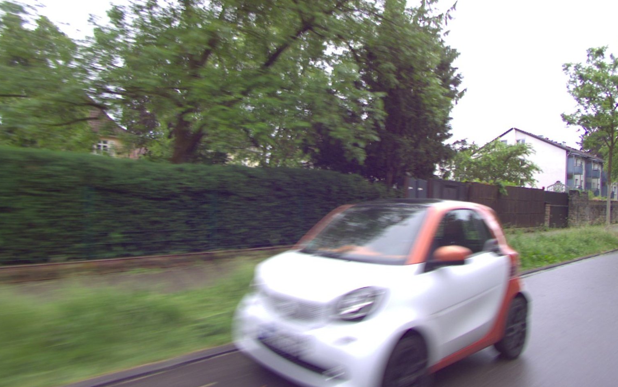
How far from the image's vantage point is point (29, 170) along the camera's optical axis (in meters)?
6.65

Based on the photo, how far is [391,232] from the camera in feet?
16.4

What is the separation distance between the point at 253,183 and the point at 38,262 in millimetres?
4525

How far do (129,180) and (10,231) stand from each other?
2028 mm

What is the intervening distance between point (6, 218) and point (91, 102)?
588 cm

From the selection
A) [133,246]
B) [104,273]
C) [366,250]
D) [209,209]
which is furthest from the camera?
[209,209]

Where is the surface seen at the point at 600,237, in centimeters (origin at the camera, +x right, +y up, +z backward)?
(1064, -153, -1489)

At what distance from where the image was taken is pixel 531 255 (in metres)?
10.4

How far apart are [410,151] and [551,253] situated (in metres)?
5.24

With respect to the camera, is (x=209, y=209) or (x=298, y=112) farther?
(x=298, y=112)

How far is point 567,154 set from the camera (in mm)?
54746

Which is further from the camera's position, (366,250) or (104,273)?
(104,273)

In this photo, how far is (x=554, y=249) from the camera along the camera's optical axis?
1129 centimetres

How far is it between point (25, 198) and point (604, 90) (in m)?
21.8

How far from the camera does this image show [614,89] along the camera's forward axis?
18.9 metres

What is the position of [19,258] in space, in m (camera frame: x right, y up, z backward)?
(-4.87, -1.04, -6.68)

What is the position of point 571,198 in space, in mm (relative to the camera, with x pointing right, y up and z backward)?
(15841, -315, -24676)

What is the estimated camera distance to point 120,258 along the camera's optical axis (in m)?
7.53

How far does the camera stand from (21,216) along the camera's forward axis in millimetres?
6574

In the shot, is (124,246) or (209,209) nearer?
(124,246)

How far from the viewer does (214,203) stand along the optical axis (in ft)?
29.1

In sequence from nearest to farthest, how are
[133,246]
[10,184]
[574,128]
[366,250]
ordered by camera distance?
[366,250], [10,184], [133,246], [574,128]

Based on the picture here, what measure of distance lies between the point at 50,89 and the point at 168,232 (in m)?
4.53
